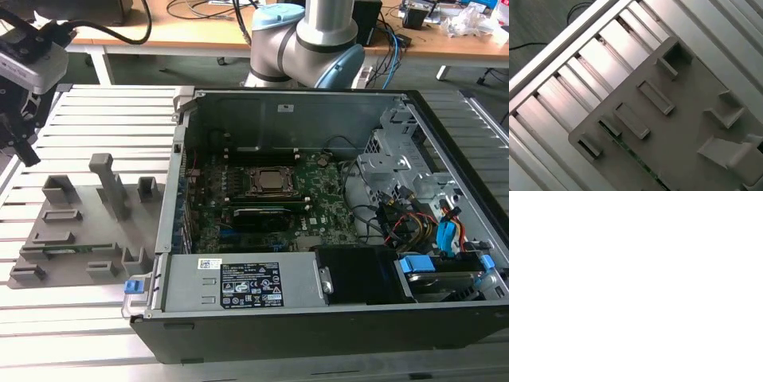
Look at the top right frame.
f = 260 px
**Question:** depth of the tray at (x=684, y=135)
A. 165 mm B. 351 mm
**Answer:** B

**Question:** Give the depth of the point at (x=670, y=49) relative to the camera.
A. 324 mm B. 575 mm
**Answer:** A

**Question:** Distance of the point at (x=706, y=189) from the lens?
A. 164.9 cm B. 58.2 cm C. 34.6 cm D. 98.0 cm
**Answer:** C

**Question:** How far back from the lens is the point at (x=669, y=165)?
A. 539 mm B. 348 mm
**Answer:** B

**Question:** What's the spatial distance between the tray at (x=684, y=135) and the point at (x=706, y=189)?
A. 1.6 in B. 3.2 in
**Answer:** B

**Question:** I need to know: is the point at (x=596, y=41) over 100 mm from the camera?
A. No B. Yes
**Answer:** B

